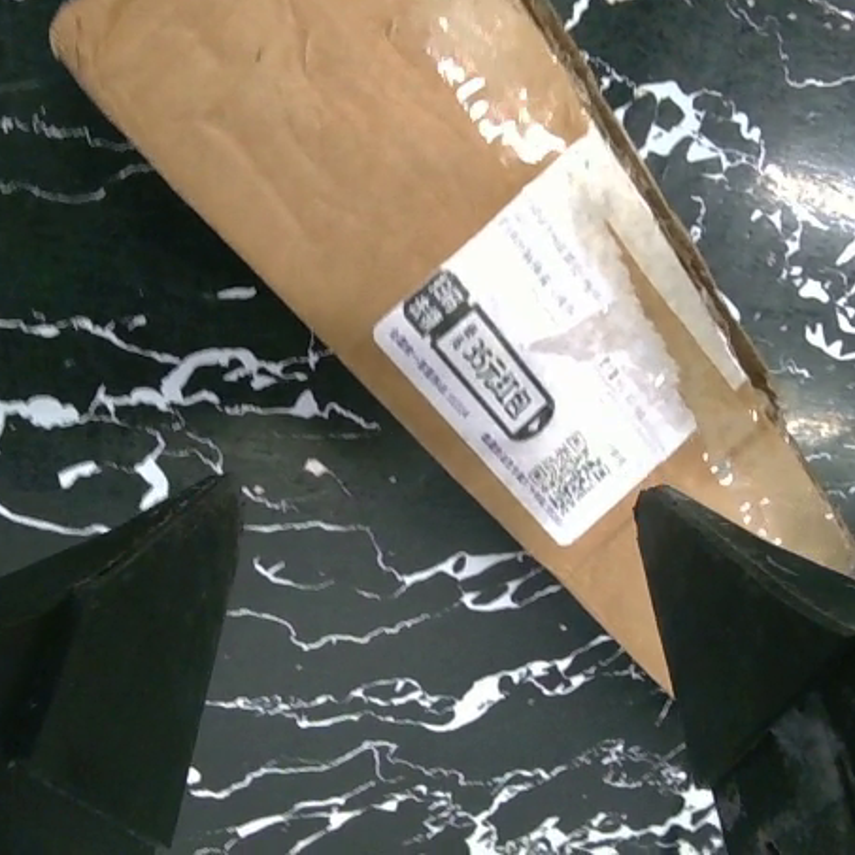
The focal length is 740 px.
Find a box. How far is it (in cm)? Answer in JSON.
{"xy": [385, 123], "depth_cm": 13.4}
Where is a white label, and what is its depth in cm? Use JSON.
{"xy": [529, 340], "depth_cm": 16.0}
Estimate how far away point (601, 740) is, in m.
0.319
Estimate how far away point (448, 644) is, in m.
0.274
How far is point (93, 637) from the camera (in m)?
0.087
